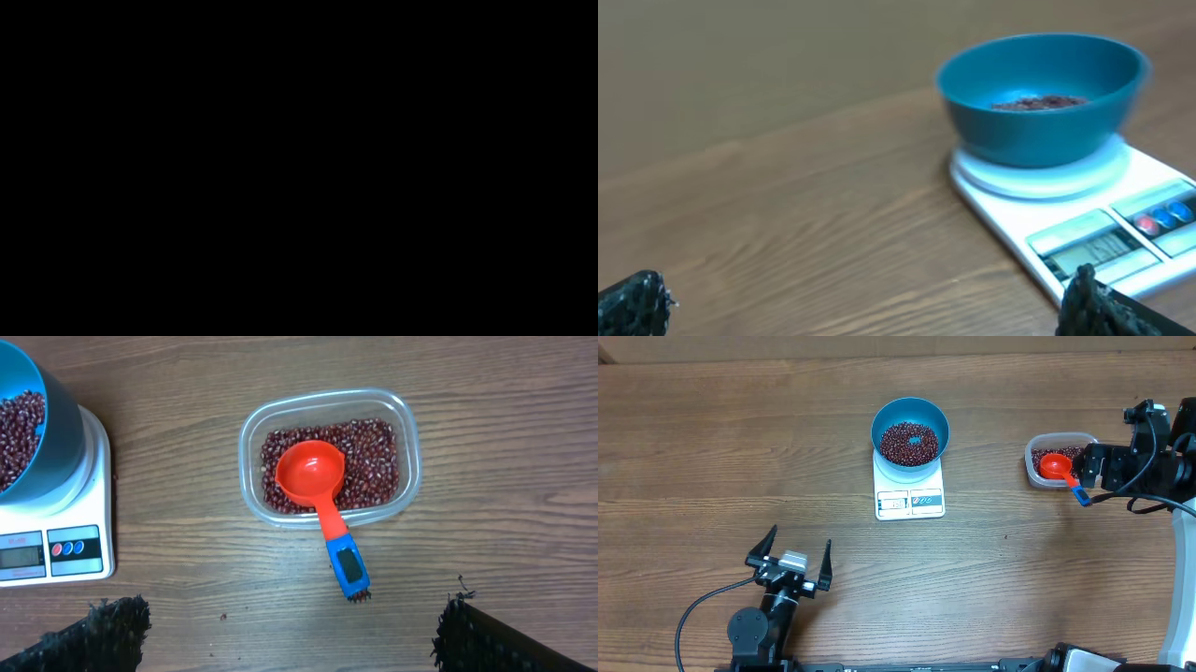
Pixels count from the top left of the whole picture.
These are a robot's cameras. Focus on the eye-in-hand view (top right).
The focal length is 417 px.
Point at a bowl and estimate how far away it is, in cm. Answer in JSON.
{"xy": [1042, 127], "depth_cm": 29.8}
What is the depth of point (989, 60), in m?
0.430
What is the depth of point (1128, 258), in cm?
27.4
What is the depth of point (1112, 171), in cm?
32.5
